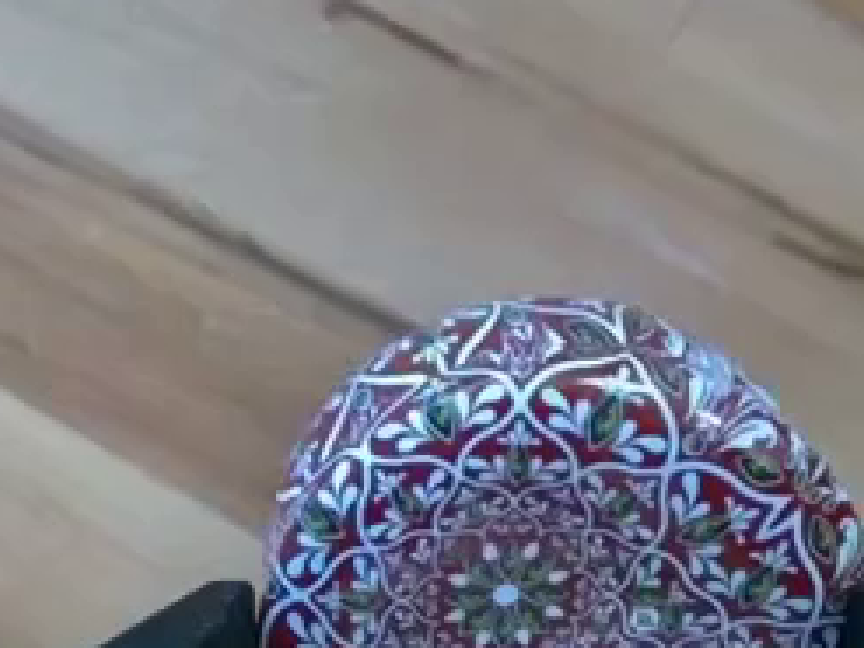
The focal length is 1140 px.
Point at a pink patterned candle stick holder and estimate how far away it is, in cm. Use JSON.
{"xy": [557, 604], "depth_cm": 10.4}
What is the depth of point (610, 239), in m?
0.131
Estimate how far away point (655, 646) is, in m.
0.106
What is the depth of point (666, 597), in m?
0.104
